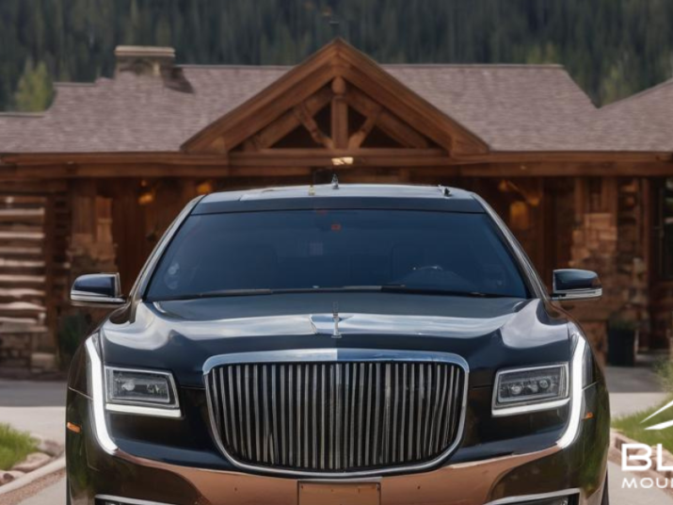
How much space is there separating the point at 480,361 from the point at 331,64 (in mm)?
17000

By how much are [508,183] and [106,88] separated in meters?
7.52

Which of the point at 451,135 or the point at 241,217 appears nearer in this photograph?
the point at 241,217

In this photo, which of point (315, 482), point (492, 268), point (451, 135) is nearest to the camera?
point (315, 482)

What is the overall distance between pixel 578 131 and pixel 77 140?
7853 mm

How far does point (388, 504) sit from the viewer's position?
5718 millimetres

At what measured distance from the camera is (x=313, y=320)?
242 inches

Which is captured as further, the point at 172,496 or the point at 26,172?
the point at 26,172

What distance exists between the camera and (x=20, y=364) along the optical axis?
2462cm

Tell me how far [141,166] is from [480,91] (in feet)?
24.1

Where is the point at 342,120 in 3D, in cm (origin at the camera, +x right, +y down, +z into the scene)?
(8, -198, 2289)

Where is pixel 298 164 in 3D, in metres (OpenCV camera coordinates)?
(-0.56, -1.32, 22.89)

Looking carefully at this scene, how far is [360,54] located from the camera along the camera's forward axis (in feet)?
73.1

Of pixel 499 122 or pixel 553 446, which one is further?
pixel 499 122

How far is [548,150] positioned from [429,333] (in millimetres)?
17165

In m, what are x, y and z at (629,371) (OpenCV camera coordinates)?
(4.24, 1.72, 22.21)

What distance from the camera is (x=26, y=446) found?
41.3ft

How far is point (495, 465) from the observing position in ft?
19.0

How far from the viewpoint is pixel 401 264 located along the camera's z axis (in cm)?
760

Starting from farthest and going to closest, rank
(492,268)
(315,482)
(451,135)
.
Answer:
(451,135) > (492,268) > (315,482)

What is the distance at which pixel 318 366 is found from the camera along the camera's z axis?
19.1 feet

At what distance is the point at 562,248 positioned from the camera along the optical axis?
83.7ft

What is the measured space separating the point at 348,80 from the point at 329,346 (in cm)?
1719
